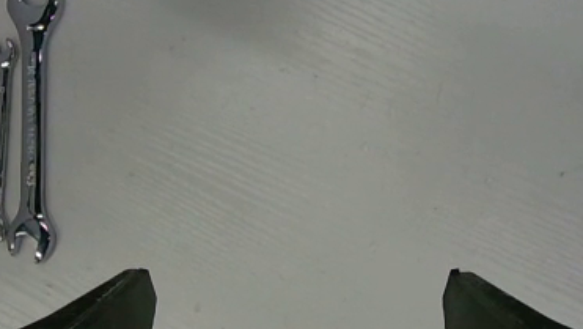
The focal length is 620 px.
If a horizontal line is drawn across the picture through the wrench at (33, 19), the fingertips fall below it.
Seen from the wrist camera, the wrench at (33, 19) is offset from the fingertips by 14.0 centimeters to the left.
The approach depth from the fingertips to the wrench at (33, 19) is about 20.2 centimeters.
